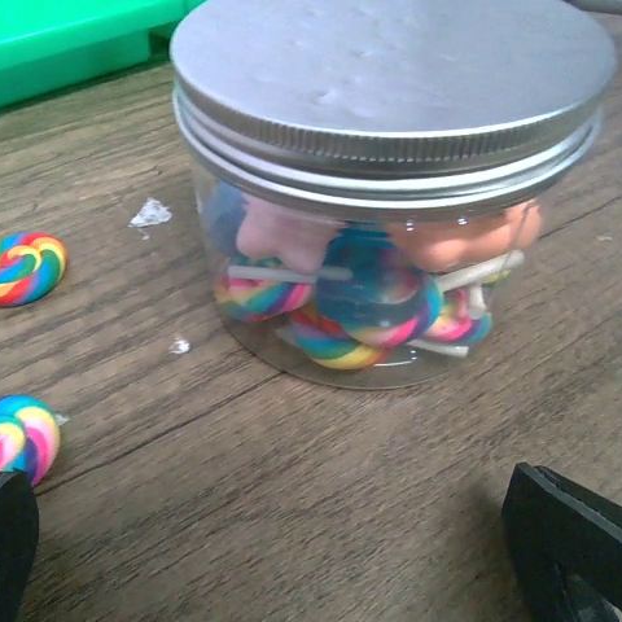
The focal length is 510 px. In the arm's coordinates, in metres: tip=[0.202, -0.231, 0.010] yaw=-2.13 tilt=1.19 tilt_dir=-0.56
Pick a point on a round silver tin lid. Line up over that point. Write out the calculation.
Round silver tin lid: at (353, 109)
Going straight down, the gripper lands at: (269, 514)
Error right in the image ≈ 0.012 m
Error up in the image ≈ 0.034 m
Image right, in the arm's axes = (cos(yaw), sin(yaw)) = (cos(-2.13), sin(-2.13)) = (-0.531, -0.848)
Image up, in the arm's axes = (-sin(yaw), cos(yaw)) = (0.848, -0.531)
Move = error right · image right + error up · image up = 0.012 · (-0.531, -0.848) + 0.034 · (0.848, -0.531) = (0.022, -0.028) m
Goal = tip + move = (0.202, -0.231) + (0.022, -0.028) = (0.224, -0.259) m
Length of the move = √(0.022² + (-0.028)²) = 0.036 m
Already lined up (within 0.02 m)? 0.036 ≥ 0.02, so no
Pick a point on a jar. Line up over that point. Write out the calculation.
Jar: at (379, 143)
Going straight down, the gripper lands at: (269, 514)
Error right in the image ≈ 0.015 m
Error up in the image ≈ 0.026 m
Image right, in the arm's axes = (cos(yaw), sin(yaw)) = (cos(-2.13), sin(-2.13)) = (-0.531, -0.848)
Image up, in the arm's axes = (-sin(yaw), cos(yaw)) = (0.848, -0.531)
Move = error right · image right + error up · image up = 0.015 · (-0.531, -0.848) + 0.026 · (0.848, -0.531) = (0.014, -0.027) m
Goal = tip + move = (0.202, -0.231) + (0.014, -0.027) = (0.216, -0.258) m
Length of the move = √(0.014² + (-0.027)²) = 0.030 m
Already lined up (within 0.02 m)? 0.030 ≥ 0.02, so no
